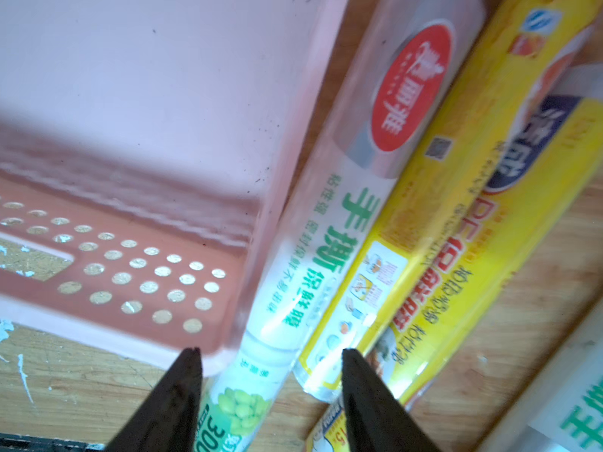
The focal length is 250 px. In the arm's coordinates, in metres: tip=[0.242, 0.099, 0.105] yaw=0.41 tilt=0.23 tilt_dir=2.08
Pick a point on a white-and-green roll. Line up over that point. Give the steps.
White-and-green roll: at (317, 266)
Going straight down, the gripper lands at: (280, 300)
Gap right in the image ≈ 0.019 m
Gap up in the image ≈ 0.019 m
Image right, in the arm's axes = (cos(yaw), sin(yaw)) = (cos(0.41), sin(0.41)) = (0.917, 0.399)
Image up, in the arm's axes = (-sin(yaw), cos(yaw)) = (-0.399, 0.917)
Move = gap right * image right + gap up * image up = 0.019 * (0.917, 0.399) + 0.019 * (-0.399, 0.917) = (0.010, 0.025) m
New position = tip + move = (0.242, 0.099) + (0.010, 0.025) = (0.252, 0.124) m
Distance to move = sqrt(0.010^2 + 0.025^2) = 0.027 m
Lined up to begin with (within 0.02 m)? 0.027 >= 0.02, so no
